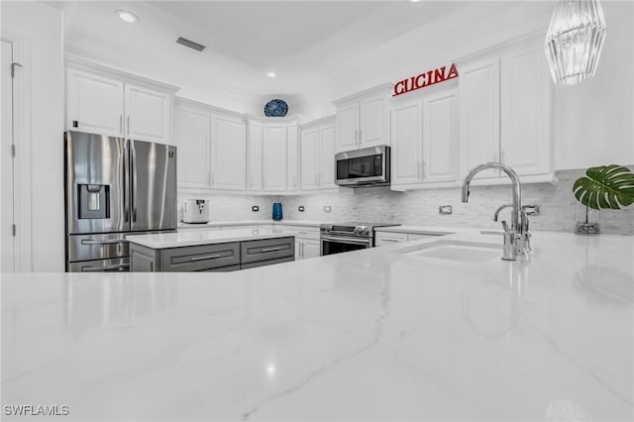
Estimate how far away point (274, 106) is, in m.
4.96
